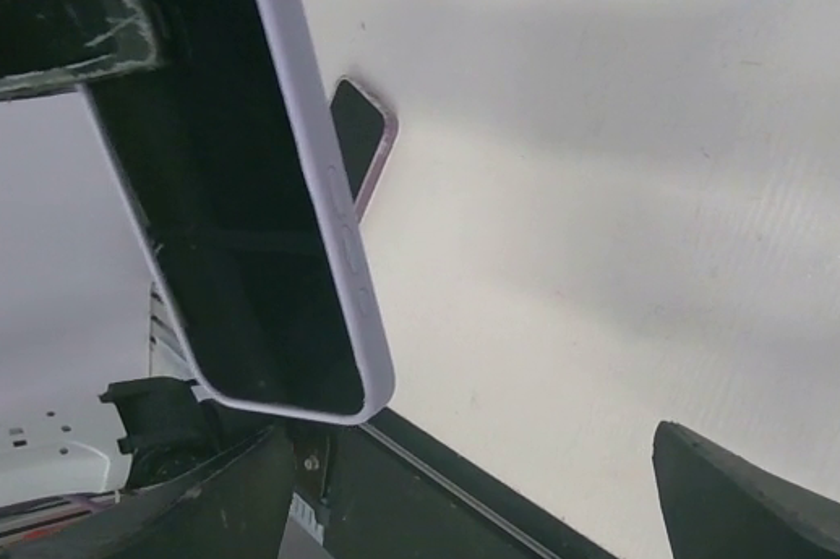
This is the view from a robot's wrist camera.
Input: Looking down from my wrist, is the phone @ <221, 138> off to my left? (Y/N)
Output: Y.
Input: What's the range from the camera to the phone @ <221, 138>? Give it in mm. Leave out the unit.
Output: 149
